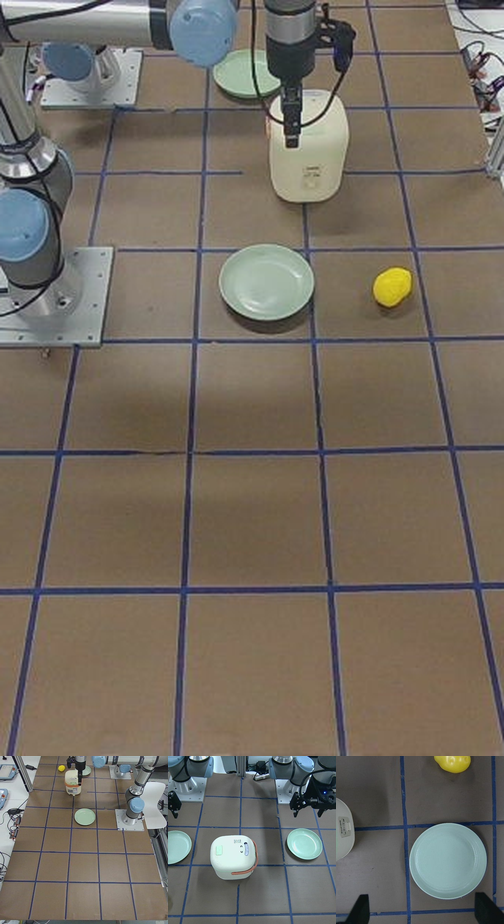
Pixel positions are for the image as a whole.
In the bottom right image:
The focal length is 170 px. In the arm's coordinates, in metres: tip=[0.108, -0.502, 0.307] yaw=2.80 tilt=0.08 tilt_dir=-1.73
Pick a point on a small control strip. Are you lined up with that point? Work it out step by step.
Small control strip: at (344, 828)
Where the gripper would land: (414, 854)
Offset right in the image ~ -0.148 m
Offset up in the image ~ 0.069 m
Image right, in the arm's axes = (cos(yaw), sin(yaw)) = (cos(2.80), sin(2.80)) = (-0.942, 0.335)
Image up, in the arm's axes = (-sin(yaw), cos(yaw)) = (-0.335, -0.942)
Move = offset right * image right + offset up * image up = -0.148 * (-0.942, 0.335) + 0.069 * (-0.335, -0.942) = (0.116, -0.115) m
Goal = tip + move = (0.108, -0.502) + (0.116, -0.115) = (0.224, -0.617) m
Length of the move = sqrt(0.116**2 + (-0.115)**2) = 0.163 m
Lined up (within 0.02 m)? 0.163 >= 0.02, so no
